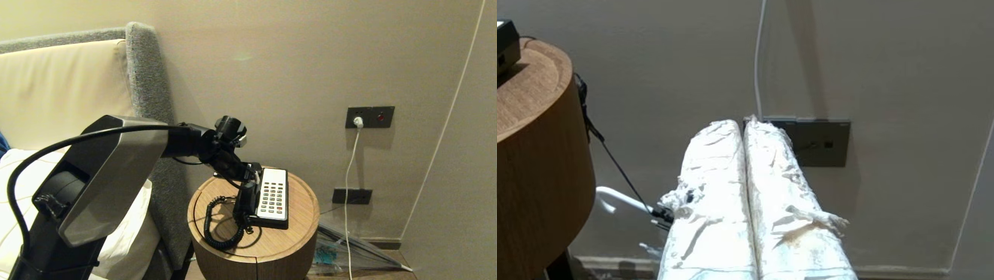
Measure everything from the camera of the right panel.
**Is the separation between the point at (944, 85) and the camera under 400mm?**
no

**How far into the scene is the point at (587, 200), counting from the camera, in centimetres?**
53.5cm

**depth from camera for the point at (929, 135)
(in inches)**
32.4in

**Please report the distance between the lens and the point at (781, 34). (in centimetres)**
73.8cm

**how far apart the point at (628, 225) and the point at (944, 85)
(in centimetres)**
64.7cm

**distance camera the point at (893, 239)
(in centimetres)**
95.8cm

